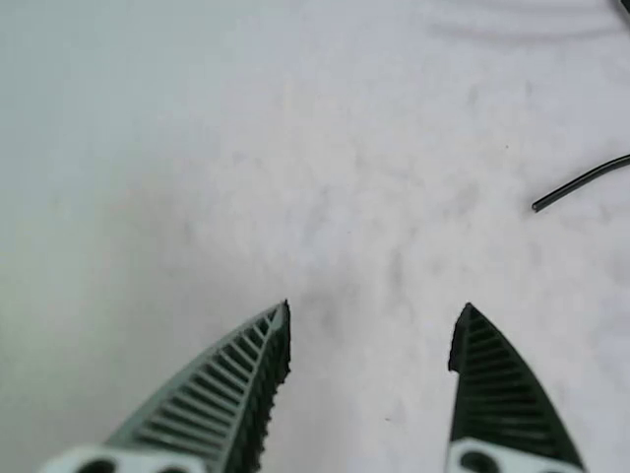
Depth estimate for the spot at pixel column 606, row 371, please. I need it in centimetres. 14.5
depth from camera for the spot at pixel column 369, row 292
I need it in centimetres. 16.2
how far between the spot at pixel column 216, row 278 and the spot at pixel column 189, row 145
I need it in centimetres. 5.9
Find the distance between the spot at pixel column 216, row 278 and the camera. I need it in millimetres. 171
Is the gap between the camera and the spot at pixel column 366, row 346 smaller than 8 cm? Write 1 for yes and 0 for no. 0
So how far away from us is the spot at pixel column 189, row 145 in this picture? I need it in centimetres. 18.9
